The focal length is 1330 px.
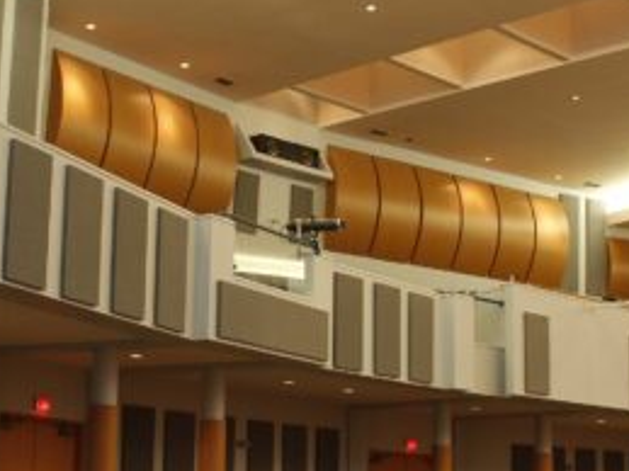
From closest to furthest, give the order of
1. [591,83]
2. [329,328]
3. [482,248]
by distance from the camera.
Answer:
[329,328] < [591,83] < [482,248]

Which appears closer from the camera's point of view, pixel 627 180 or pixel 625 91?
pixel 625 91

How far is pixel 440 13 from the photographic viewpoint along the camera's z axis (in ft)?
44.8

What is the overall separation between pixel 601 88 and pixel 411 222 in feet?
10.7

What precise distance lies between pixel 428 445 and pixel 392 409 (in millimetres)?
1164

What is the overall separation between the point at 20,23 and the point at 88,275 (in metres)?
2.95

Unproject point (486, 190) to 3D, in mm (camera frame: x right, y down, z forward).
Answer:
(2568, -665, 20306)

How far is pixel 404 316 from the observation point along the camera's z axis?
15749mm

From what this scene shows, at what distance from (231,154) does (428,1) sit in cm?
367

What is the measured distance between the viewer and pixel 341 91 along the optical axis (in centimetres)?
1743

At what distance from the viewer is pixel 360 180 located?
60.1 feet

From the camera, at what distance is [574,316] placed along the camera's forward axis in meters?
18.3

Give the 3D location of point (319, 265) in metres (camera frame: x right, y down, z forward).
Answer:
(0.05, 0.33, 14.23)

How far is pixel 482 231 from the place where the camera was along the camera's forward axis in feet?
65.3

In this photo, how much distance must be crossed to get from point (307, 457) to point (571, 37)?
6.43 metres

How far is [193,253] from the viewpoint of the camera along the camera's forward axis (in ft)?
40.2

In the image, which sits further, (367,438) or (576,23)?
(367,438)

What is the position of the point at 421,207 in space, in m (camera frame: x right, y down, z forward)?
(1.50, -0.39, 19.05)

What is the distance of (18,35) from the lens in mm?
12083

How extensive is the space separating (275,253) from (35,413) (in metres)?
3.16

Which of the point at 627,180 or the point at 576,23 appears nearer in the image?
the point at 576,23

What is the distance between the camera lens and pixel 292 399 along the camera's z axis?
17.8 meters

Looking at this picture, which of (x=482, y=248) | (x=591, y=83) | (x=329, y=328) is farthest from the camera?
(x=482, y=248)
